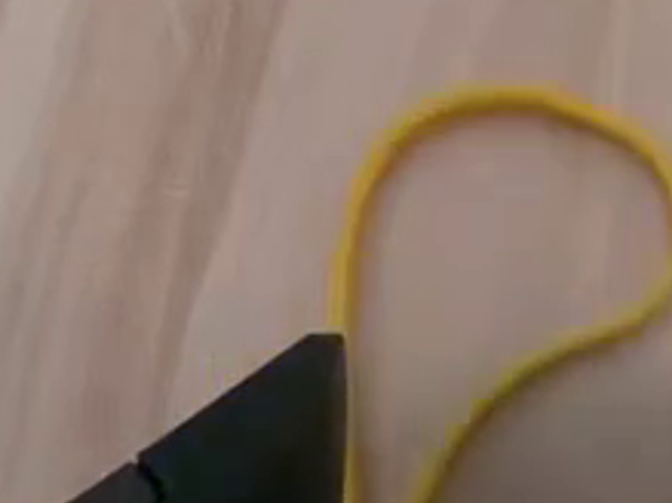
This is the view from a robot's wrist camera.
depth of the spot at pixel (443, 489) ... 120mm
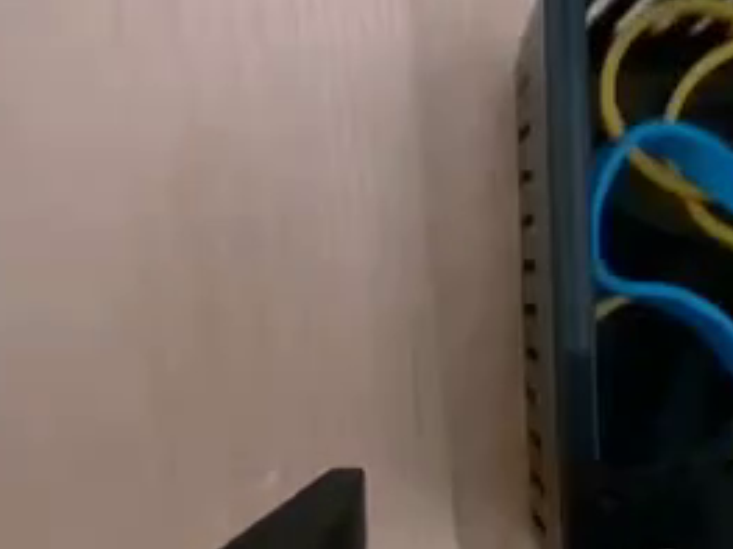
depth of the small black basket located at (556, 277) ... 99mm
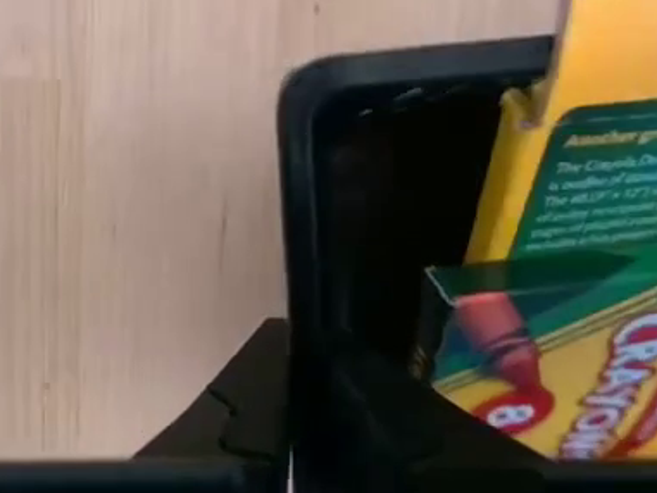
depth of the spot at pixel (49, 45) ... 131mm
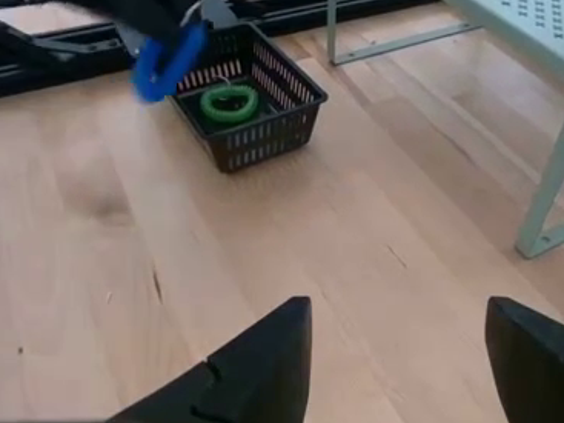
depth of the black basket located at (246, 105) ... 492mm
